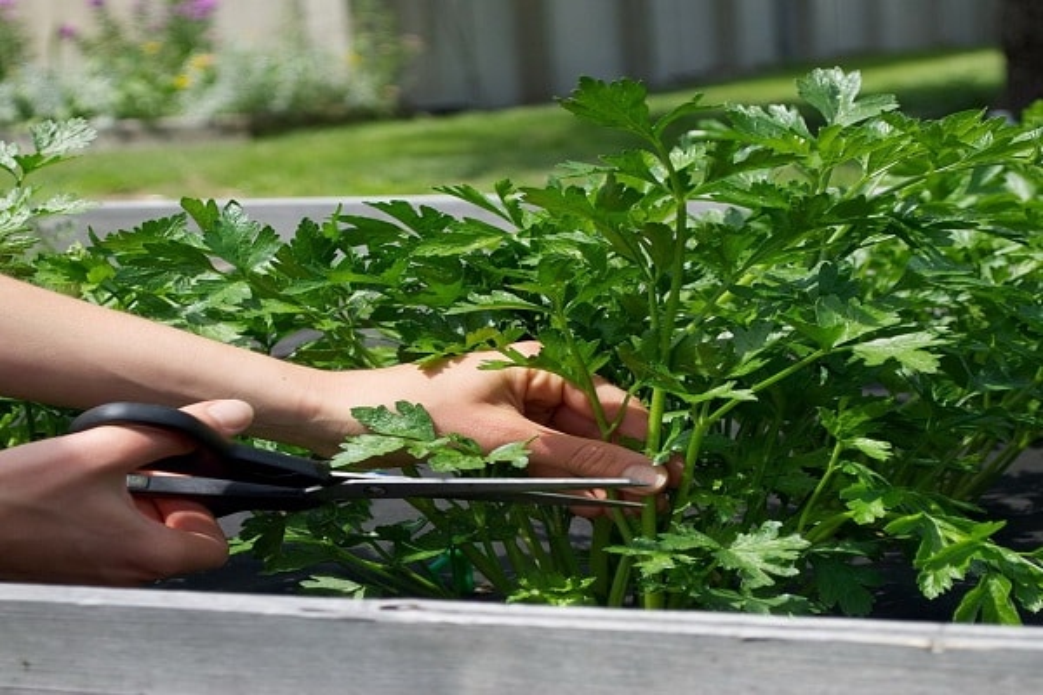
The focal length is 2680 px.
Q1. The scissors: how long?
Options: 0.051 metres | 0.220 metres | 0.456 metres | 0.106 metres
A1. 0.220 metres

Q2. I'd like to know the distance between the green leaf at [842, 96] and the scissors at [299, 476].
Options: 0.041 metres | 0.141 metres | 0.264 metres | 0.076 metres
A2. 0.264 metres

